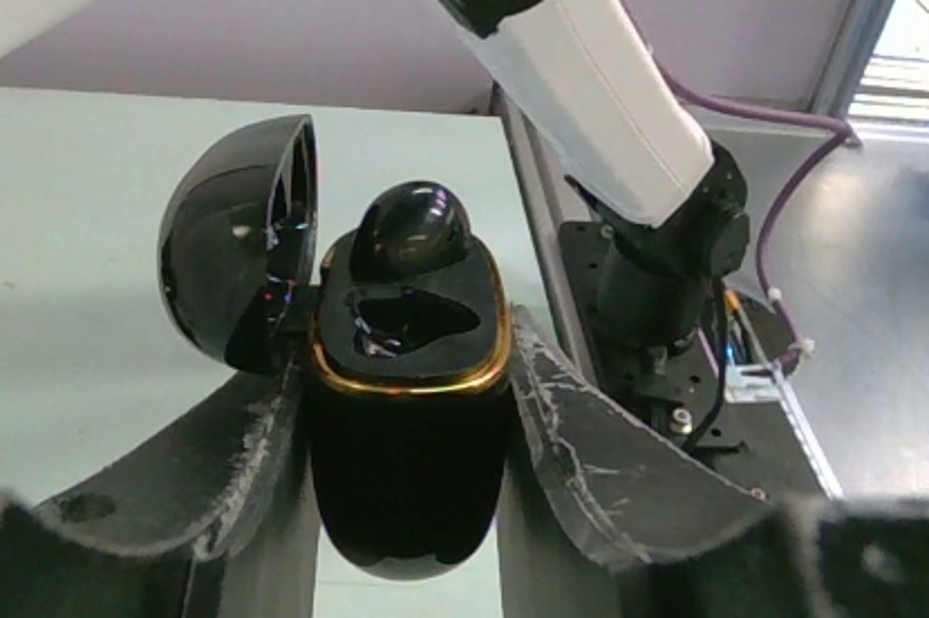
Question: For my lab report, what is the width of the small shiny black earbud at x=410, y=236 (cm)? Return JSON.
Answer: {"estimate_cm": 1.6}

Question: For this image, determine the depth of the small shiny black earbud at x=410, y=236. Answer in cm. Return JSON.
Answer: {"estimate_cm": 12.7}

